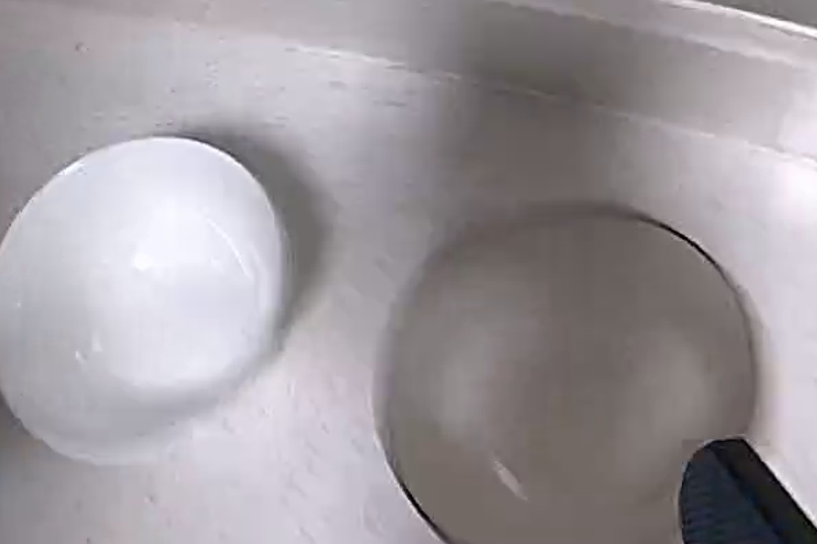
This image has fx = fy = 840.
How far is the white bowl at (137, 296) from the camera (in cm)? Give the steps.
Actual size ≈ 11.5 cm
Edge pixels: (48, 179), (215, 405)
Apparent size = √((215 - 48)² + (405 - 179)²) = 281 px
Depth = focal length · actual size / apparent size = 840 · 11.5 / 281 = 34.4 cm
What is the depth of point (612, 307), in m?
0.24
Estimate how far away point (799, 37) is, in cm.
23.7
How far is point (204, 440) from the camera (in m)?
0.31
